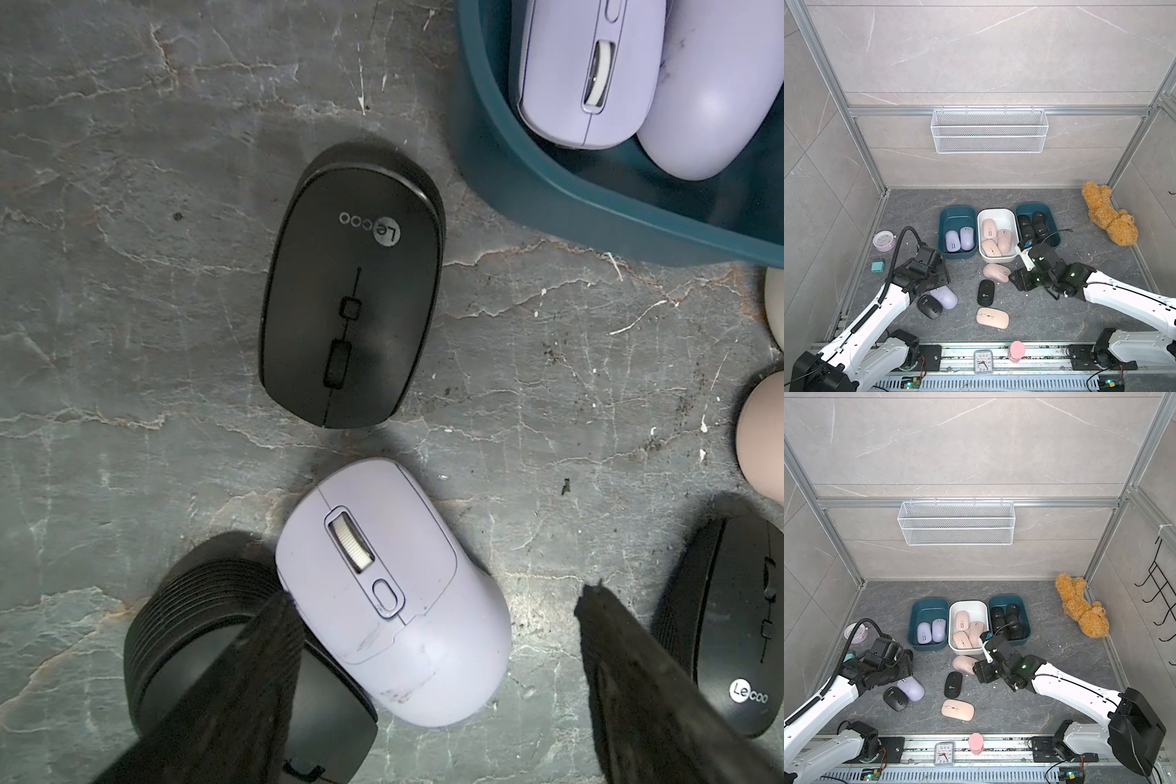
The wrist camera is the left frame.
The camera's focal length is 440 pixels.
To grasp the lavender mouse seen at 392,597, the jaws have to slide left.
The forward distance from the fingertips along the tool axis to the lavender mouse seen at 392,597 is 4 cm.
